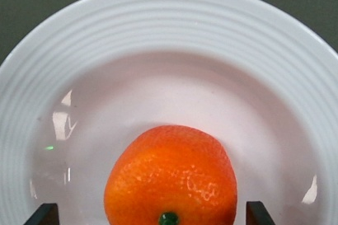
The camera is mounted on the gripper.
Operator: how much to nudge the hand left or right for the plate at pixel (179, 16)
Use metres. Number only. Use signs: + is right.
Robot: 0.013
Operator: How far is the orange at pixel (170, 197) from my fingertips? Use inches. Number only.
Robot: 1.4
